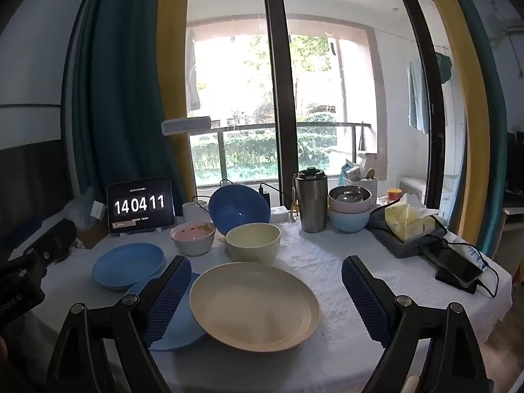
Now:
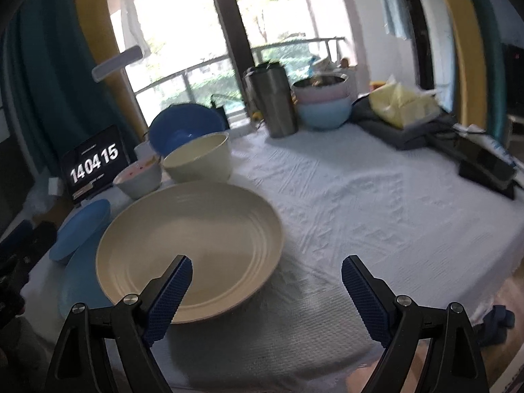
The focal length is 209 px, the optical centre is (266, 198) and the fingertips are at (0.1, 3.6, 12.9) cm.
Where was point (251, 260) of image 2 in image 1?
[301, 324]
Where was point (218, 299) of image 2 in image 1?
[276, 343]
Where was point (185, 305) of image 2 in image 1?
[251, 344]
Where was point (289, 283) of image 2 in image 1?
[320, 337]
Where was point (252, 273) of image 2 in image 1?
[301, 332]
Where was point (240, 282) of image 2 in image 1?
[292, 336]
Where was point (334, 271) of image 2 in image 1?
[346, 332]
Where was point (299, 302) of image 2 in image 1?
[326, 348]
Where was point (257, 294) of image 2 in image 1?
[301, 342]
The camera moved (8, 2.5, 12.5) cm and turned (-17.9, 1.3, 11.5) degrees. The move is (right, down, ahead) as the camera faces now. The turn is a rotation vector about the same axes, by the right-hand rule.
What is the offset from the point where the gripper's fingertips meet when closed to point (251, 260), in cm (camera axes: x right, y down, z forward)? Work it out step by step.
Match in image 1: (301, 324)
Lens distortion: too large to triangulate
Depth ≈ 18.3 cm
Right of the camera ≈ -1.3 cm
Down from the camera ≈ 5.6 cm
From the fingertips = (right, down, depth) − fingertips = (-1.3, 5.6, 18.3) − (0.1, 3.6, 12.9) = (-1.4, 2.0, 5.4) cm
Between the fingers? no
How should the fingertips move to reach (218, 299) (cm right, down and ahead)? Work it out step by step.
Match in image 1: (276, 343)
Lens distortion: too large to triangulate
Depth ≈ 14.7 cm
Right of the camera ≈ -3.7 cm
Down from the camera ≈ 8.0 cm
From the fingertips = (right, down, depth) − fingertips = (-3.7, 8.0, 14.7) − (0.1, 3.6, 12.9) = (-3.8, 4.4, 1.8) cm
Between the fingers? no
